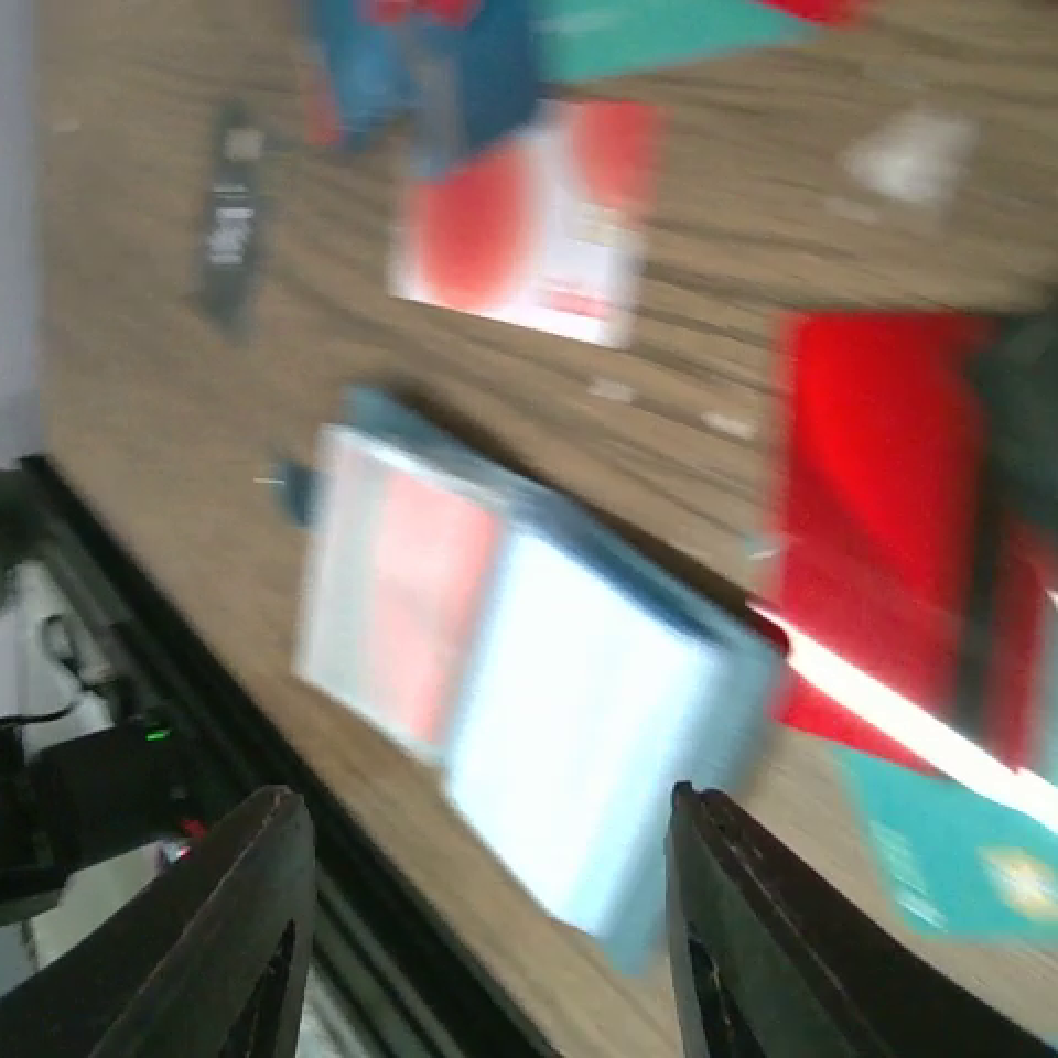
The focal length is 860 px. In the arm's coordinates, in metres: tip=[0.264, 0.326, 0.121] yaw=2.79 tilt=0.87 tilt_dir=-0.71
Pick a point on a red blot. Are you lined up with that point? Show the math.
Red blot: pixel (472, 219)
Spot straight below the gripper: (897, 648)
Offset right in the picture: about -0.120 m
Offset up in the picture: about 0.094 m
Picture right, in the arm's axes = (cos(yaw), sin(yaw)) = (cos(2.79), sin(2.79)) = (-0.939, 0.344)
Picture up, in the arm's axes = (-sin(yaw), cos(yaw)) = (-0.344, -0.939)
Move = offset right * picture right + offset up * picture up = -0.120 * (-0.939, 0.344) + 0.094 * (-0.344, -0.939) = (0.080, -0.130) m
Goal = tip + move = (0.264, 0.326) + (0.080, -0.130) = (0.344, 0.196) m
Length of the move = sqrt(0.080^2 + (-0.130)^2) = 0.153 m
Lined up (within 0.02 m)? 0.153 >= 0.02, so no
